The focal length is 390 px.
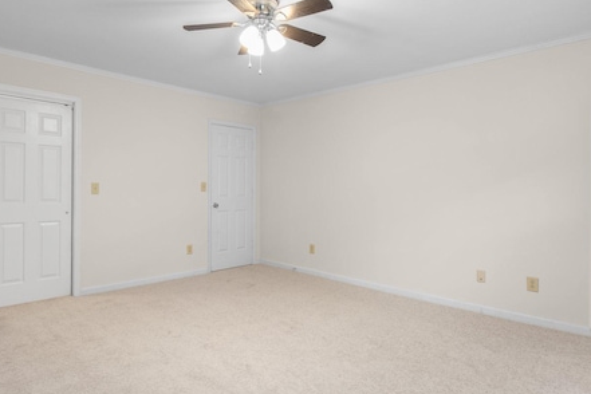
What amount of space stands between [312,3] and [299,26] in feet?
3.10

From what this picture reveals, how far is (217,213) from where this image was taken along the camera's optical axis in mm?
5355

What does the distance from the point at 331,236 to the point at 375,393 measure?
2.83 meters

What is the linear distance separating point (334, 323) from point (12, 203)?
3230 mm

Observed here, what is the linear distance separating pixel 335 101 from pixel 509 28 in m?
2.14

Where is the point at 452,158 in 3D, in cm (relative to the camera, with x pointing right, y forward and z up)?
(155, 410, 39)

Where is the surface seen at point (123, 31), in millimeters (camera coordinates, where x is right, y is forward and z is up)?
(-1393, 3047, 1341)

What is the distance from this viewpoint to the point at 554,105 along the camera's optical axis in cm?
353

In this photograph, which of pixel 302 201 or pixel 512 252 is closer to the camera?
pixel 512 252

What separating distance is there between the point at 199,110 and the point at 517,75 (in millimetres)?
3520

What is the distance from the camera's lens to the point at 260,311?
12.2 ft

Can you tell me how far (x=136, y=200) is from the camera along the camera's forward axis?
4.46 m

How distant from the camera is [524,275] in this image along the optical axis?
12.1 ft

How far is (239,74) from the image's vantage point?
4.29 metres

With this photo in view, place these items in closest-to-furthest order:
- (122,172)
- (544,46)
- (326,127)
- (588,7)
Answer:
(588,7), (544,46), (122,172), (326,127)

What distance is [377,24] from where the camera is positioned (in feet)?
10.0

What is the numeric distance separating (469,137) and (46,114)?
166 inches

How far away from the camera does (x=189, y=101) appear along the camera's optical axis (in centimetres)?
495

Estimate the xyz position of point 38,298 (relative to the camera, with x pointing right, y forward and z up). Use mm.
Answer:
(-2597, 3734, -1019)

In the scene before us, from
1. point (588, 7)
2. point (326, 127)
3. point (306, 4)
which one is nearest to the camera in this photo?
point (306, 4)

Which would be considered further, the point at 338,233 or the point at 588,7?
the point at 338,233

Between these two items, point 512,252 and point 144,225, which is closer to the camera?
point 512,252

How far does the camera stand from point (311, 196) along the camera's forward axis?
530 centimetres
